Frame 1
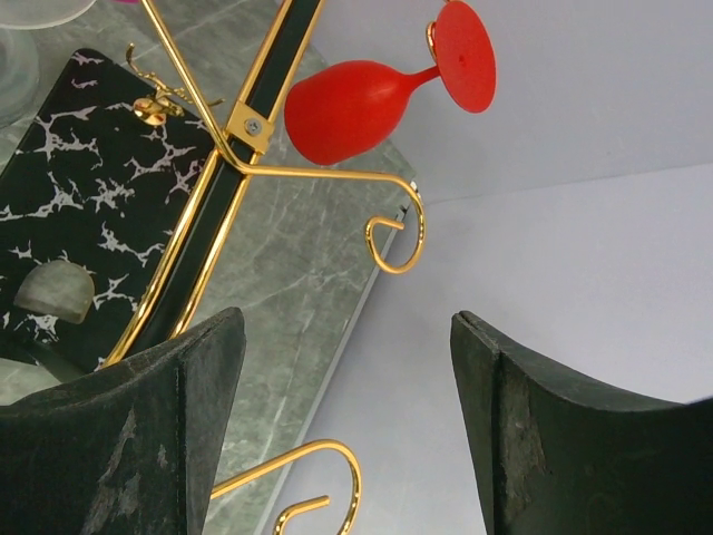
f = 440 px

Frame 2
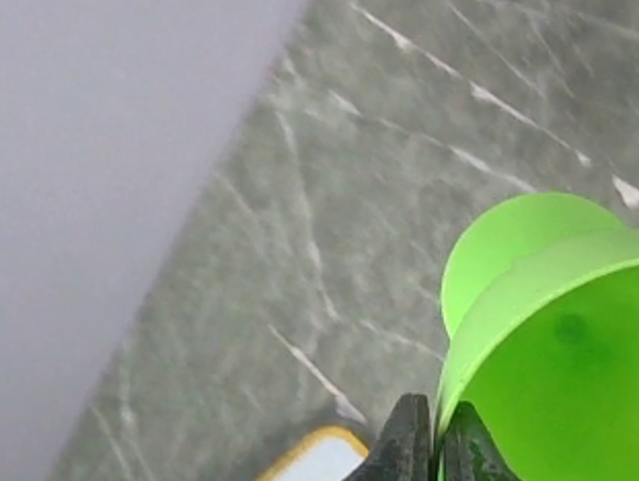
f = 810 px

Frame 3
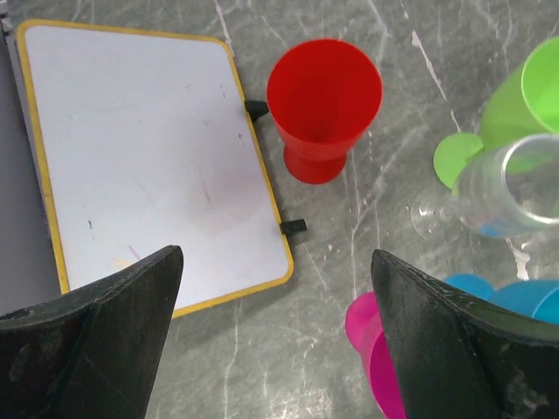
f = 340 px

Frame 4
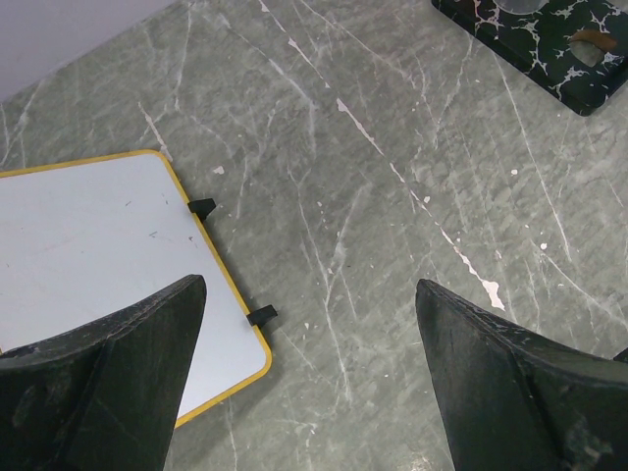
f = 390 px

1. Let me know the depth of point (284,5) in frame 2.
Depth: 601 millimetres.
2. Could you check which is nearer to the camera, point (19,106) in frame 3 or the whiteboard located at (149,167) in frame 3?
That would be the whiteboard located at (149,167) in frame 3.
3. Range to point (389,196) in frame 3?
398 millimetres, roughly.
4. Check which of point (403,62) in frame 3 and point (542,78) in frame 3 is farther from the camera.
Farther: point (403,62) in frame 3
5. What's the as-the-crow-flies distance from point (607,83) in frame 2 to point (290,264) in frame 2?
Around 253 millimetres, point to point.
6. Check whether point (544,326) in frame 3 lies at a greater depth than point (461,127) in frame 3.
no
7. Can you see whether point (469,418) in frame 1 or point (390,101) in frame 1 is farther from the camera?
Point (390,101) in frame 1 lies farther out.
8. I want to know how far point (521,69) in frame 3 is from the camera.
Somewhere near 241 millimetres.
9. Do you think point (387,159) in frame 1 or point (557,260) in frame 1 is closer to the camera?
I'd say point (557,260) in frame 1.
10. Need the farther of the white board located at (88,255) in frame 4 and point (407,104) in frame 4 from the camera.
The more distant is point (407,104) in frame 4.
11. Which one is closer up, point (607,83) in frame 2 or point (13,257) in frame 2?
Should be point (607,83) in frame 2.
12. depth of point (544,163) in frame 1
I'd estimate 550 millimetres.
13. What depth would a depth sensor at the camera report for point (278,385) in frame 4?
Point (278,385) in frame 4 sits about 420 millimetres away.
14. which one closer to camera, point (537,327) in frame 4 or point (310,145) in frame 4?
Point (537,327) in frame 4, by the look of it.
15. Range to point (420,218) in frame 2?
534 millimetres from the camera.
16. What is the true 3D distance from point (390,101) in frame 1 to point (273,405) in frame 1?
Straight line: 361 millimetres.
